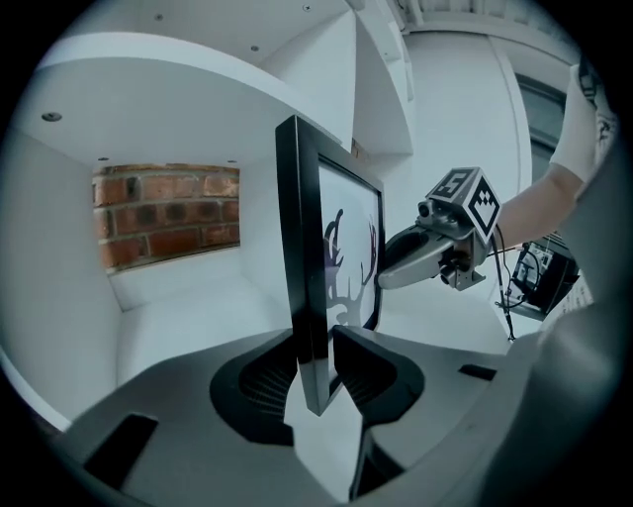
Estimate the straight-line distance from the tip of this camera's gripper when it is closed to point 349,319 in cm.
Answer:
2.6

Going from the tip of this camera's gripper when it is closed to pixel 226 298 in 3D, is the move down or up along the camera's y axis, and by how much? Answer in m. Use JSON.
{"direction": "down", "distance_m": 0.032}

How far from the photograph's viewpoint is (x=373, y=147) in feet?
2.026

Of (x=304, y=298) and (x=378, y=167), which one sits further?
(x=378, y=167)

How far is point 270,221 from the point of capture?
0.226 m

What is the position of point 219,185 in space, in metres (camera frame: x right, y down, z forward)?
(-0.229, -0.155, 0.301)

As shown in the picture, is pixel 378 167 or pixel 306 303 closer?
pixel 306 303

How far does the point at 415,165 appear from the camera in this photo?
1.967ft

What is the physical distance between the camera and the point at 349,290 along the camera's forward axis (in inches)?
4.72

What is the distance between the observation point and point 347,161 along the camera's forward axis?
0.350 feet

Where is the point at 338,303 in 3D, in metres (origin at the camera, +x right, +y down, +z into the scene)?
(0.017, 0.040, 0.109)

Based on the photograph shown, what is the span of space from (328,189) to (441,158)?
0.846 m

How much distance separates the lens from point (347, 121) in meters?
0.118

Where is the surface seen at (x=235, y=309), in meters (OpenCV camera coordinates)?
(-0.132, 0.096, 0.220)

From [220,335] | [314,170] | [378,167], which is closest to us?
[314,170]

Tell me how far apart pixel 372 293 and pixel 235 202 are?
0.372m

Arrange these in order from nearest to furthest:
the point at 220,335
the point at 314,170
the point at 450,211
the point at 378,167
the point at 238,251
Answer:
the point at 314,170 < the point at 450,211 < the point at 220,335 < the point at 238,251 < the point at 378,167

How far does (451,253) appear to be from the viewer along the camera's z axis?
14.5 centimetres

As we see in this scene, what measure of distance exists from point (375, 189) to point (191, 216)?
1.184ft

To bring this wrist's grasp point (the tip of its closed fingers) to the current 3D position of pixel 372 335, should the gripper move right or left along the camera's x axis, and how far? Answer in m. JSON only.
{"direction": "right", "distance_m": 0.025}

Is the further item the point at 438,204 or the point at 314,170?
the point at 438,204

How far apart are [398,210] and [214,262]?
2.628 ft

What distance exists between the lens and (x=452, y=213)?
0.462 ft

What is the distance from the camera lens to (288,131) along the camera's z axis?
0.209 ft

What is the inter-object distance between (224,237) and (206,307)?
0.196 metres

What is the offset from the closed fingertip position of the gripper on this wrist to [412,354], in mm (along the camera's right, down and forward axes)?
(34, -8, -59)

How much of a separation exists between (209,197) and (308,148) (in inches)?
13.19
